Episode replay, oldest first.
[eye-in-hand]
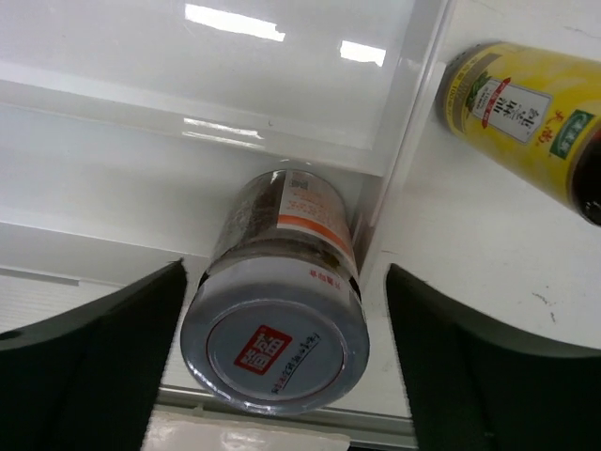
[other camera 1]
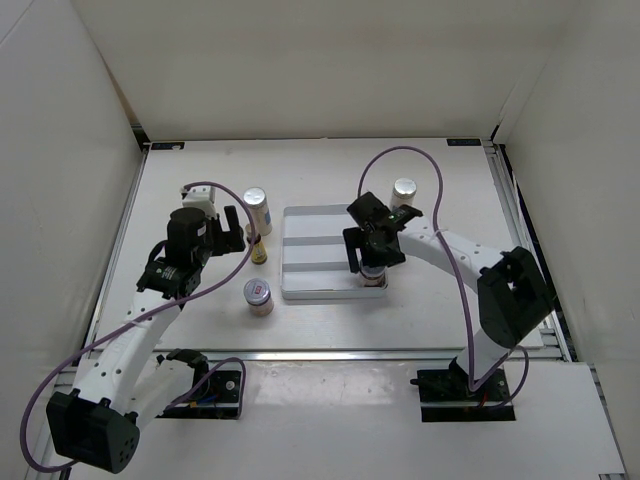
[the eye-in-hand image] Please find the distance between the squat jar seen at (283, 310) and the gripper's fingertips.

Around 1.7 inches, I'd say.

